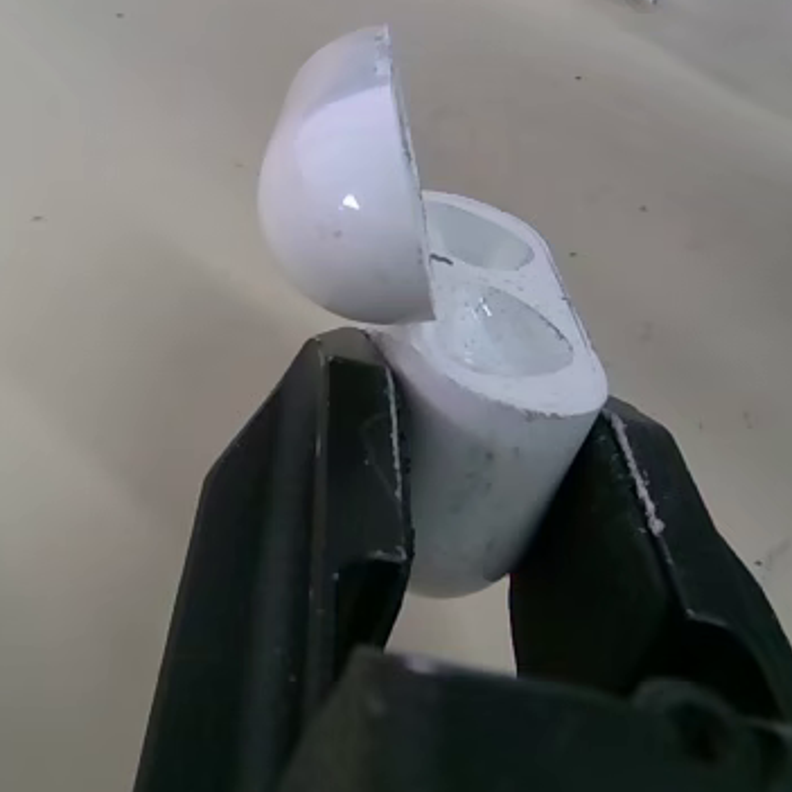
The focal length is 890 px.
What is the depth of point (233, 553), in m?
0.063
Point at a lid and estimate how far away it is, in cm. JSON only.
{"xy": [341, 210], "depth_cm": 6.5}
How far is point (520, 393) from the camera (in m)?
0.072
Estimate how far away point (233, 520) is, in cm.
6.5
